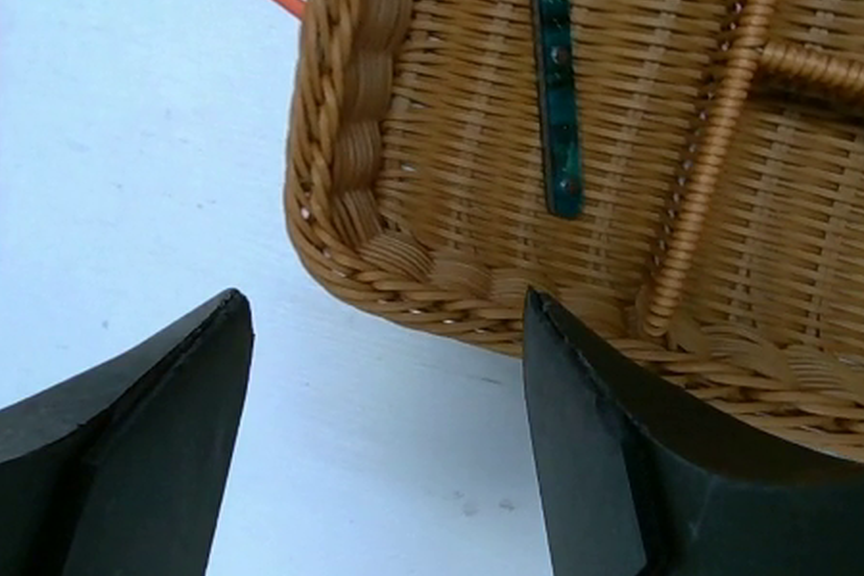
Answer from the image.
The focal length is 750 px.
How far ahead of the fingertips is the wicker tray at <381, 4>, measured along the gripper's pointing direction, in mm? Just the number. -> 135
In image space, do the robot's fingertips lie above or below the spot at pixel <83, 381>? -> above
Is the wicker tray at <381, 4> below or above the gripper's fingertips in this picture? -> above
